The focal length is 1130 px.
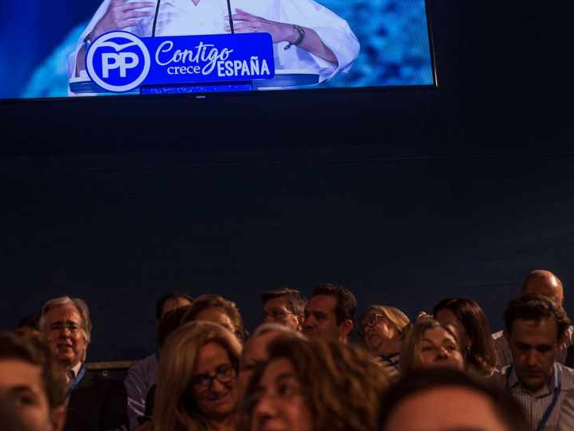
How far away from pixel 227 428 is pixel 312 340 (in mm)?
727

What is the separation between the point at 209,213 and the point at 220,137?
0.48 metres

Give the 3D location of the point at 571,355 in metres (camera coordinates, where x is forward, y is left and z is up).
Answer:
(4.78, -1.16, -0.57)

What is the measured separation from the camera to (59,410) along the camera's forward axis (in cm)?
258

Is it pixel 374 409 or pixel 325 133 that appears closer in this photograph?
pixel 374 409

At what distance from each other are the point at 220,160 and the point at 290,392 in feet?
15.7

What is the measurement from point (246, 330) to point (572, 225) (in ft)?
7.17

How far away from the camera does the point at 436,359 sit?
12.0ft

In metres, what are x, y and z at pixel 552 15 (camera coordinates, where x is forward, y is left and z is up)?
(7.46, -1.72, 1.30)

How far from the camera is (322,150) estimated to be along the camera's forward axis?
7117 millimetres

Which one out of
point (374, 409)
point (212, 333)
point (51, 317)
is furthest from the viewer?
point (51, 317)

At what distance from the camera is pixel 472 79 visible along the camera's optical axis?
7.35 metres

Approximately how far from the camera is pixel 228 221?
7.00 meters

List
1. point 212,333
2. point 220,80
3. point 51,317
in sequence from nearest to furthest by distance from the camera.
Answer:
point 212,333
point 51,317
point 220,80

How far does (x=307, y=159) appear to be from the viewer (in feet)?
23.3

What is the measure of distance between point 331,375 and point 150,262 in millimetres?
4656

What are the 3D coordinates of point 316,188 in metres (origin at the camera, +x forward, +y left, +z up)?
(7.08, -0.18, 0.17)

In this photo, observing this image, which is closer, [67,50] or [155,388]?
[155,388]

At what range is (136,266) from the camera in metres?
6.89

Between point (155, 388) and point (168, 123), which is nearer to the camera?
point (155, 388)

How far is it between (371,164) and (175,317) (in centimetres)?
316

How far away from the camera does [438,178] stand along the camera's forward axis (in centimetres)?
720

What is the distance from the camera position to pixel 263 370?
2407 mm
